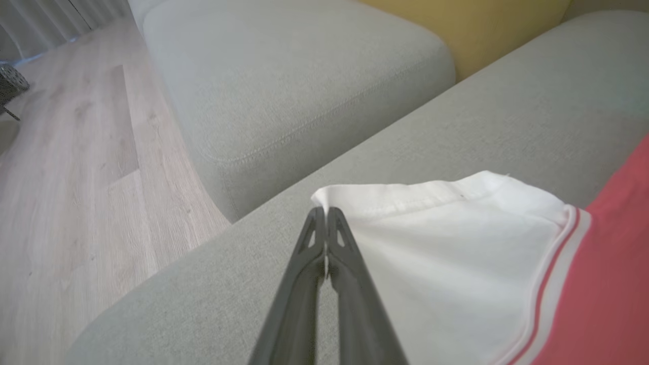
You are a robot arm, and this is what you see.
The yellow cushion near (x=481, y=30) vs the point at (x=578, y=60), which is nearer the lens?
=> The point at (x=578, y=60)
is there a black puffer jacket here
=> No
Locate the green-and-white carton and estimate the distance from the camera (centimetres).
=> I can't see the green-and-white carton here.
